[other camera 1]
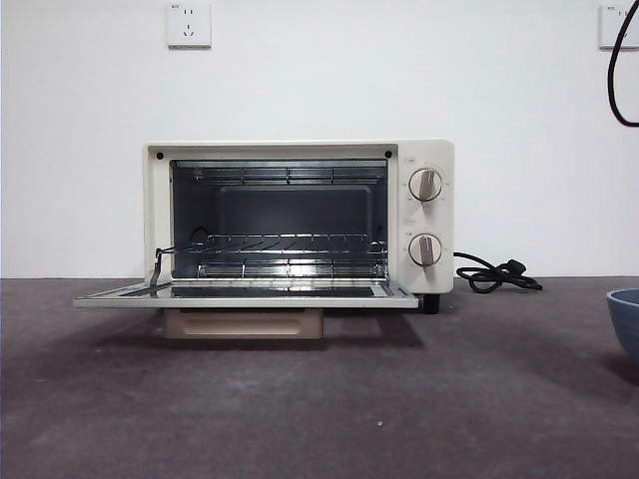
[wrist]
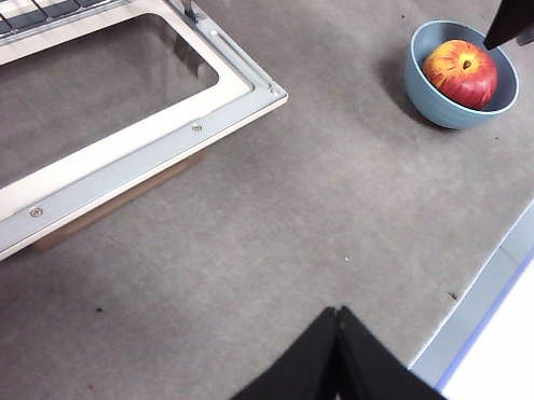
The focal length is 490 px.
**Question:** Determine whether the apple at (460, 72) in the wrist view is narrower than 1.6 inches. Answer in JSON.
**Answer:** {"value": false}

